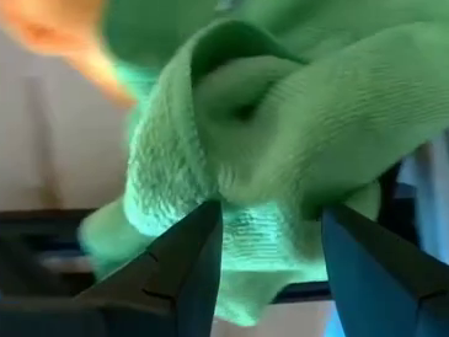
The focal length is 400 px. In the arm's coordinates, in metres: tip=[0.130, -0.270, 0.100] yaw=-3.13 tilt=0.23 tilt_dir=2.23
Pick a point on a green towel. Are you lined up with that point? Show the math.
Green towel: at (295, 87)
Spot straight below the gripper: (274, 213)
Gap right in the picture ≈ 0.012 m
Gap up in the picture ≈ 0.026 m
Picture right, in the arm's axes = (cos(yaw), sin(yaw)) = (cos(-3.13), sin(-3.13)) = (-1.000, -0.012)
Picture up, in the arm's axes = (-sin(yaw), cos(yaw)) = (0.012, -1.000)
Move = gap right · picture right + gap up · picture up = 0.012 · (-1.000, -0.012) + 0.026 · (0.012, -1.000) = (-0.012, -0.026) m
Target = tip + move = (0.130, -0.270) + (-0.012, -0.026) = (0.118, -0.296) m
Length of the move = √((-0.012)² + (-0.026)²) = 0.029 m
Lined up (within 0.02 m)? 0.029 ≥ 0.02, so no
